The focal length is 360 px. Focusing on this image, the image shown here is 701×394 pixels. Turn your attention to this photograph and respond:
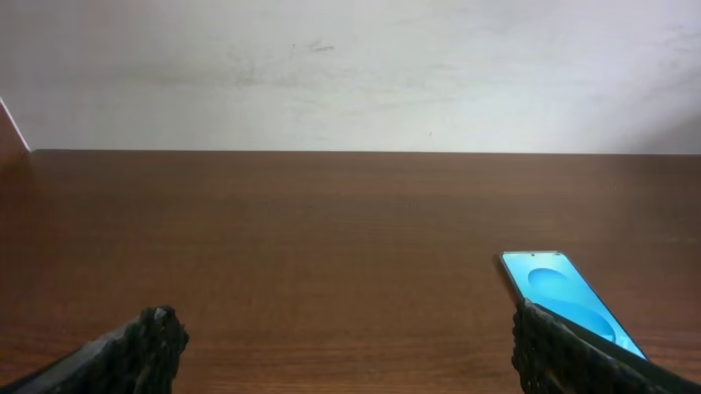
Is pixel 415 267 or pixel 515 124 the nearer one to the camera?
pixel 415 267

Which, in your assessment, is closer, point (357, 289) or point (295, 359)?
point (295, 359)

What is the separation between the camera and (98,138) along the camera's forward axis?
23.88 inches

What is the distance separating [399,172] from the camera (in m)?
0.553

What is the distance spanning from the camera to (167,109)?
0.580 meters

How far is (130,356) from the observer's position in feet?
0.244

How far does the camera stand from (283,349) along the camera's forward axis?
0.919 feet

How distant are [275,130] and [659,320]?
54.0cm

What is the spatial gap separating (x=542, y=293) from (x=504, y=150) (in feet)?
1.153

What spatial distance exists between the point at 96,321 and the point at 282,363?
0.169 meters

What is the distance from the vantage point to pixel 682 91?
0.568m

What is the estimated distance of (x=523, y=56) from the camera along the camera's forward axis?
21.32 inches

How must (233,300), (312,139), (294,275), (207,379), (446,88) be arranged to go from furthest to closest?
(312,139) → (446,88) → (294,275) → (233,300) → (207,379)

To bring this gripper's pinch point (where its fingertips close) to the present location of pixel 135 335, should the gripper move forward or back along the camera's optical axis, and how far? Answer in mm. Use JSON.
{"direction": "back", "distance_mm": 20}

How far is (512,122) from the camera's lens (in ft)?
1.948

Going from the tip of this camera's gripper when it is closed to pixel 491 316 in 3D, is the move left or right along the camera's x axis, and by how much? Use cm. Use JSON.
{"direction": "right", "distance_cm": 12.4}

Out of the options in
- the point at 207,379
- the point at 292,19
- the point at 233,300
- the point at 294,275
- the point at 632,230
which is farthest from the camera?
the point at 292,19

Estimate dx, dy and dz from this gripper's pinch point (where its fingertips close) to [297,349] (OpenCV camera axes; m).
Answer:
(-0.042, 0.087, 0.185)

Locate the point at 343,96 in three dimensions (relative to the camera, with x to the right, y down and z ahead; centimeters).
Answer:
(-1.3, -16.1, 57.0)

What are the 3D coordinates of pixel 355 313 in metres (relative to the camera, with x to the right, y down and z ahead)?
(0.003, 0.102, 0.313)

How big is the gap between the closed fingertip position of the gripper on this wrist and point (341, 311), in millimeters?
231

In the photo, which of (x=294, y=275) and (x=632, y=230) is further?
(x=632, y=230)

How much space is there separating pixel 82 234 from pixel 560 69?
27.48 inches

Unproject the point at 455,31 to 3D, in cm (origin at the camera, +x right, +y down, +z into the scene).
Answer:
(15.3, -24.6, 52.4)

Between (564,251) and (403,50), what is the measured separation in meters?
0.354

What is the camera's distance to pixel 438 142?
2.005ft

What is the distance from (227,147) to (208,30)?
7.29 inches
